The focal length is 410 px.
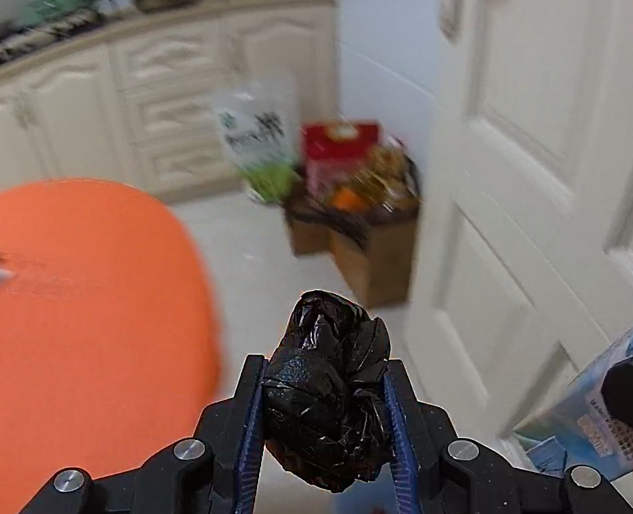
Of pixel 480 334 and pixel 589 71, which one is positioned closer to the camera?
pixel 589 71

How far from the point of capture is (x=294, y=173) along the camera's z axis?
1.605 m

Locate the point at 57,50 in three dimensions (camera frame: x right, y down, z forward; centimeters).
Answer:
(-93.5, -74.7, 120.6)

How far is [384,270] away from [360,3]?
0.840 meters

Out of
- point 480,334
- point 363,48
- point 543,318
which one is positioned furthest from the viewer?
point 363,48

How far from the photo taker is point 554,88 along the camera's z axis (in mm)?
393

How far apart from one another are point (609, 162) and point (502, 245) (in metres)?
0.253

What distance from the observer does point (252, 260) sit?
57.25 inches

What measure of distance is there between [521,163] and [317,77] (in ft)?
4.040

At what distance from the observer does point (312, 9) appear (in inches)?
54.67

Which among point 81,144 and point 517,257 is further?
point 81,144

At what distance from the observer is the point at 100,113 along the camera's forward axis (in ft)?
4.606

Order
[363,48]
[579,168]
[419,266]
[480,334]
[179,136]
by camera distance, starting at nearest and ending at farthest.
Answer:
[579,168]
[480,334]
[419,266]
[363,48]
[179,136]

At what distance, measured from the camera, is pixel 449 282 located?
31.47 inches

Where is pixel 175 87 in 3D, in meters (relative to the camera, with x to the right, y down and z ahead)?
(-0.519, -0.624, 1.434)

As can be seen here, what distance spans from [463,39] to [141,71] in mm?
1229

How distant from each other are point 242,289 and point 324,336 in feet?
4.110

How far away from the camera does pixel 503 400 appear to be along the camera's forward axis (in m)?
0.654

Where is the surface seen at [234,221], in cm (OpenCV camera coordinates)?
(-31.3, -13.4, 163.2)

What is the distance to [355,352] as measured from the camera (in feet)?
0.395

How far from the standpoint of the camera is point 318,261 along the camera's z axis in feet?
4.692

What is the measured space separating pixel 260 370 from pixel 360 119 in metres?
1.451

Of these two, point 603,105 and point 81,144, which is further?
point 81,144
